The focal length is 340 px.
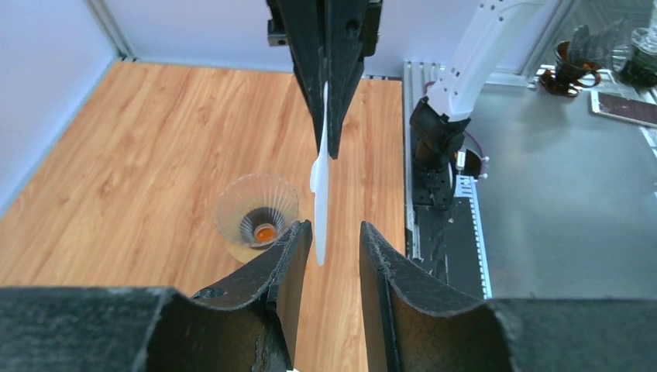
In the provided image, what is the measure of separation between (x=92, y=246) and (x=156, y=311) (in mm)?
660

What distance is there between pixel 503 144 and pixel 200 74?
0.706 meters

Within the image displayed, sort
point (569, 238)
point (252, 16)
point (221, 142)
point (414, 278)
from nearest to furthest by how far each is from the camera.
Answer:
point (414, 278), point (569, 238), point (221, 142), point (252, 16)

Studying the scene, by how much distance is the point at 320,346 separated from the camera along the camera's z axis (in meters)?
0.480

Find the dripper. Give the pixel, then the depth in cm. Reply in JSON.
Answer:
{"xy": [256, 209], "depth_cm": 42.9}

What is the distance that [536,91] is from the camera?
0.780m

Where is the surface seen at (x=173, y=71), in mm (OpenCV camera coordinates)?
(-389, -285, 807)

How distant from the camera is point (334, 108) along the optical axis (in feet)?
0.676

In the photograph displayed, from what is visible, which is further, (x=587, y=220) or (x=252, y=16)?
(x=252, y=16)

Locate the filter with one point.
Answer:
[319, 182]

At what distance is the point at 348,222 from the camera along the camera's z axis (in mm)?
589

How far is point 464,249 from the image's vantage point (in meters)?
0.560

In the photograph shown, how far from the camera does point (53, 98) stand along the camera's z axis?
0.695 meters

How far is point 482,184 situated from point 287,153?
382 millimetres

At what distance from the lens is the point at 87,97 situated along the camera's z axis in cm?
75.6

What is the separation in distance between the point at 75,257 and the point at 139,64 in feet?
1.663

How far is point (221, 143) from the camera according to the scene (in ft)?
2.245

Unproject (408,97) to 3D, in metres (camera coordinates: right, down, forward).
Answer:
(0.170, -0.211, 0.769)

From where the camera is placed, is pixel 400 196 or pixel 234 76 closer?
pixel 400 196
